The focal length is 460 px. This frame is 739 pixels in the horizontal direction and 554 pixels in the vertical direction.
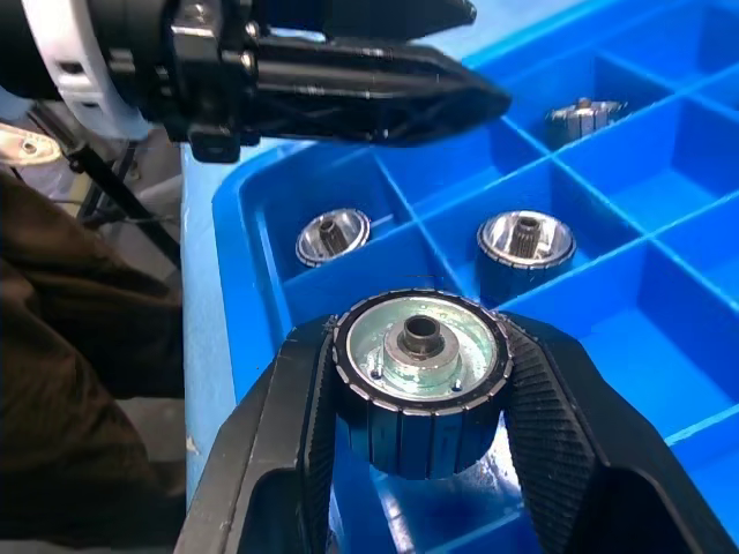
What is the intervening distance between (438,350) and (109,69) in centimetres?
10.0

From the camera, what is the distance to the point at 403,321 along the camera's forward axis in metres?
0.089

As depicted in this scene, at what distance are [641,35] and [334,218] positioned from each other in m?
0.162

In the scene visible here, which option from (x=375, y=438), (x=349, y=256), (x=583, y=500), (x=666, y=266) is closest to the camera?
(x=583, y=500)

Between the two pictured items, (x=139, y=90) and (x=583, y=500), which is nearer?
(x=583, y=500)

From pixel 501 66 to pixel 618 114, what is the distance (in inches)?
2.15

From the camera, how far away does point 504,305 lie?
139 mm

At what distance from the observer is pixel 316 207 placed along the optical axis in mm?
210

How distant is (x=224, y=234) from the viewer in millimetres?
175

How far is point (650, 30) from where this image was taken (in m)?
0.203

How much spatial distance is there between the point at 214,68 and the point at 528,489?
0.108 metres

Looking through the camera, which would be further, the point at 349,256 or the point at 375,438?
the point at 349,256

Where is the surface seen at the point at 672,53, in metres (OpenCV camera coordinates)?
(0.144, -0.103, 0.210)

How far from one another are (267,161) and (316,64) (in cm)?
9.2

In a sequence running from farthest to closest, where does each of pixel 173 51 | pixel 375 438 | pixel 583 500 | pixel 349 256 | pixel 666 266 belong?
pixel 349 256 → pixel 666 266 → pixel 173 51 → pixel 375 438 → pixel 583 500

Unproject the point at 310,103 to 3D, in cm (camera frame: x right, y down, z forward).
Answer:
(-1.3, -4.2, 11.2)

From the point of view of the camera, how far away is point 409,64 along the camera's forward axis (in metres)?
0.113

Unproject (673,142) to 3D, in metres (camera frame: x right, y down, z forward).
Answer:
(0.125, -0.053, 0.181)

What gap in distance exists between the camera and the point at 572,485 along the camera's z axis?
0.063 m

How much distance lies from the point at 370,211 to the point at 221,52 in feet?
0.399

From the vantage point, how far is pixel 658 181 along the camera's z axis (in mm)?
188

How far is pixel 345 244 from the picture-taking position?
19.0 cm
